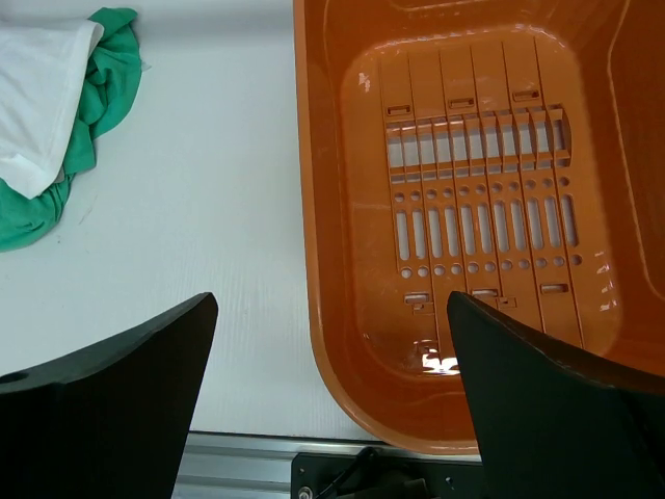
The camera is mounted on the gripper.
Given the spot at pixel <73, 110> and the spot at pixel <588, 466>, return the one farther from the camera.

spot at pixel <73, 110>

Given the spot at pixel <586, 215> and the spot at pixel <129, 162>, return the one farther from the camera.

spot at pixel <129, 162>

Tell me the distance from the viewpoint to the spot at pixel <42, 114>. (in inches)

17.1

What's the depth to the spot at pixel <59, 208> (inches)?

18.5

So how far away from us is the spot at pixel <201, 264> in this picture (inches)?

17.6

